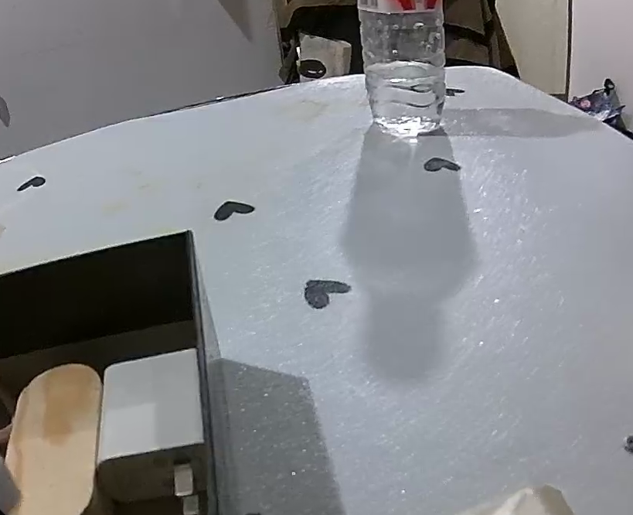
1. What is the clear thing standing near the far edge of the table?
A plastic water bottle
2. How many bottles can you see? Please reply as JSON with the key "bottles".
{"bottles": 1}
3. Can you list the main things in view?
Bottle, table with heart shapes, dark open box, rounded wooden item, white boxy item
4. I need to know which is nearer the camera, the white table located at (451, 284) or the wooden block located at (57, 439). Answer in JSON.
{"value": "wooden block"}
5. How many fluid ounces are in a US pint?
There are 16 US fluid ounces in a US pint.
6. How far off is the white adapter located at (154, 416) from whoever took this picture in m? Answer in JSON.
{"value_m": 0.196}
